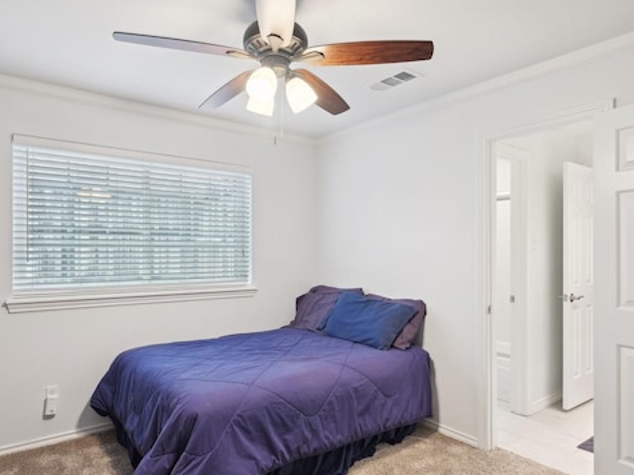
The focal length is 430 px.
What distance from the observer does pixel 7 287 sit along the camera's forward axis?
2559 mm

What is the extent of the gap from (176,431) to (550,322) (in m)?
3.22

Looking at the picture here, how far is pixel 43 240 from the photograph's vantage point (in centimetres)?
271

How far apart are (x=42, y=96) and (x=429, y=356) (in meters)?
3.19

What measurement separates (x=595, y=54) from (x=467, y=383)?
6.83 ft

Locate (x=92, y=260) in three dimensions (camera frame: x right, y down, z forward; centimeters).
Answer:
(-159, 17, 291)

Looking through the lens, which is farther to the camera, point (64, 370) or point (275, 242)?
point (275, 242)

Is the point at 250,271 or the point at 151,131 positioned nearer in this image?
the point at 151,131

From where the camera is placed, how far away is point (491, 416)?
286cm

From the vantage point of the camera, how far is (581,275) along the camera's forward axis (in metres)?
3.70

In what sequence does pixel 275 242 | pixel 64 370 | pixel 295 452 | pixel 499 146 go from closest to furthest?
1. pixel 295 452
2. pixel 64 370
3. pixel 499 146
4. pixel 275 242

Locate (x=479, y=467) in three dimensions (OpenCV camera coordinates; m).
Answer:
(0.96, 1.38, 2.59)

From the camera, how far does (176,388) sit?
2.08m

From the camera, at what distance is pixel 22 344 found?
259cm

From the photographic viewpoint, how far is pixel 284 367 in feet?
7.97

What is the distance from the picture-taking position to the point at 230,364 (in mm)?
2478

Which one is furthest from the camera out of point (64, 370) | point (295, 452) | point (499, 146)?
point (499, 146)

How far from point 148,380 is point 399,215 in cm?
217

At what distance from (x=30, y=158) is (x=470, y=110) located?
116 inches

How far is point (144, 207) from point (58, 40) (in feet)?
4.21

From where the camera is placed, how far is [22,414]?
2580mm

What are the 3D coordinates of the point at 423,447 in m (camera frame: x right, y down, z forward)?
(0.69, 1.38, 2.82)

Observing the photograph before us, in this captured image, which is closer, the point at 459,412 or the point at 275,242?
the point at 459,412
